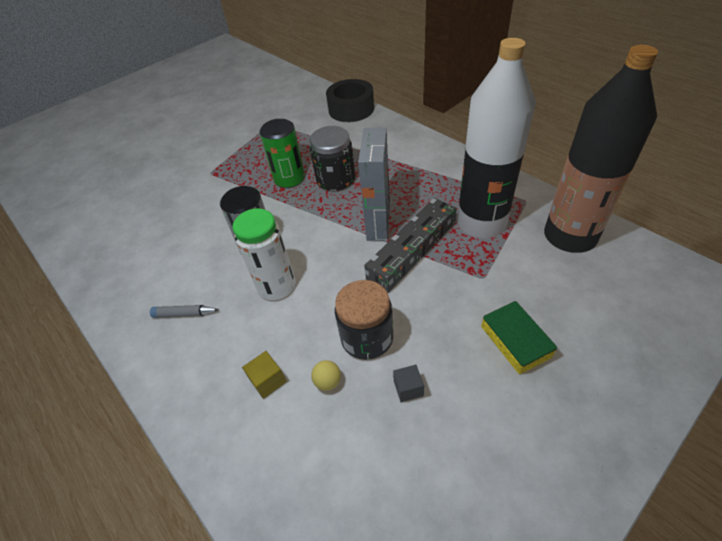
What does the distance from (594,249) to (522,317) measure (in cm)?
21.7

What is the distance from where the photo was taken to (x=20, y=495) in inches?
48.40

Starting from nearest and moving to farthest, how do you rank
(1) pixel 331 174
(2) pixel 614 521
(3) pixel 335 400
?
(2) pixel 614 521
(3) pixel 335 400
(1) pixel 331 174

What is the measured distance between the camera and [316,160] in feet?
2.758

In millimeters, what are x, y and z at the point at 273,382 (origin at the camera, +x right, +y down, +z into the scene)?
(-119, 154, 611)

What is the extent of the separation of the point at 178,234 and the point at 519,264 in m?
0.620

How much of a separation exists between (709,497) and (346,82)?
52.89 inches

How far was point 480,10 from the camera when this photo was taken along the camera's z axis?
2.034m

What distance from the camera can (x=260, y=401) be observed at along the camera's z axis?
2.026 ft

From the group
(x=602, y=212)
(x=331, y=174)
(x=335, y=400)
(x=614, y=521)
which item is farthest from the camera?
(x=331, y=174)

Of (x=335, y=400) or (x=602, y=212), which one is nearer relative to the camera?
(x=335, y=400)

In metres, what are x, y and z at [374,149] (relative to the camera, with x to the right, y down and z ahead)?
(0.021, -0.185, 0.680)

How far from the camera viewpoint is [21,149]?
108.9 centimetres

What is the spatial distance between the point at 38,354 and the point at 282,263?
4.364 ft

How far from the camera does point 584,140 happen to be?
1.993ft

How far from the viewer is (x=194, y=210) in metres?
0.889

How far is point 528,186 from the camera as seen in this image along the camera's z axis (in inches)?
33.66

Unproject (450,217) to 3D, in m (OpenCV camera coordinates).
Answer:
(0.156, -0.092, 0.776)

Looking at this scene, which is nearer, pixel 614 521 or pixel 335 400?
pixel 614 521

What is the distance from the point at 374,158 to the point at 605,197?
0.339 meters

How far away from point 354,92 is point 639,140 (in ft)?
2.255

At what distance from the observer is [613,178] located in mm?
621
